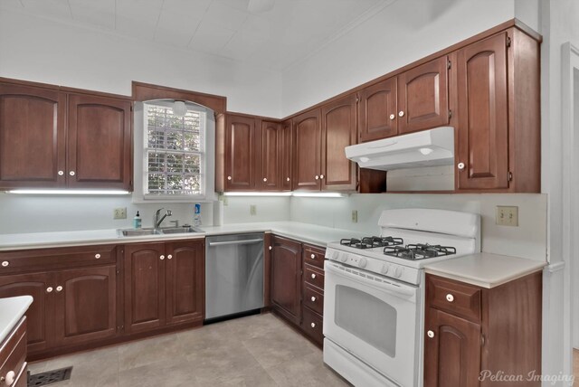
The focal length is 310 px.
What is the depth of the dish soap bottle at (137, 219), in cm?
312.7
